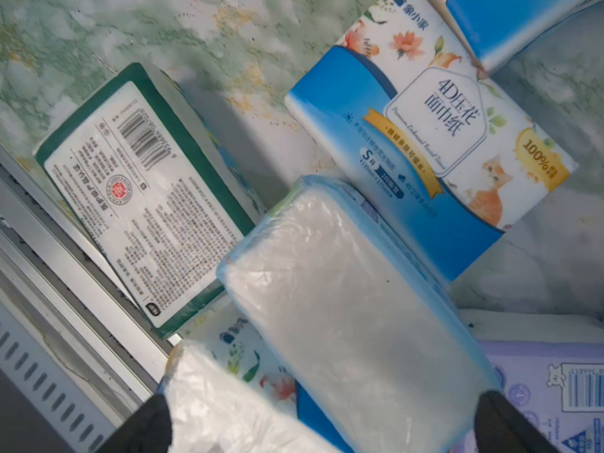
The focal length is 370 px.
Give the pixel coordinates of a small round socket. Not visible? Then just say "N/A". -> N/A
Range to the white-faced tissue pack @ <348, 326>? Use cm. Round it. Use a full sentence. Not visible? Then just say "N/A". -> From the lens, the white-faced tissue pack @ <348, 326> is about 14 cm away.
